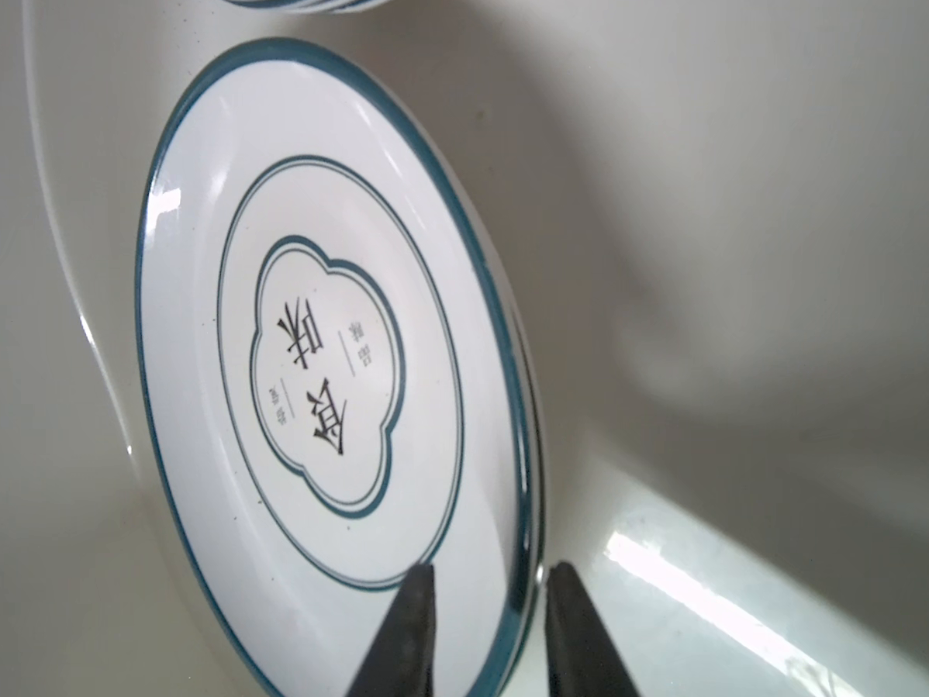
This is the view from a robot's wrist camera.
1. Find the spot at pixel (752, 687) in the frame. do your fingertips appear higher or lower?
Higher.
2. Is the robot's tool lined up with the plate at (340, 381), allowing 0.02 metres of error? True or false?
False.
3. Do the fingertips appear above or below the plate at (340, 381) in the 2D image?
Below.
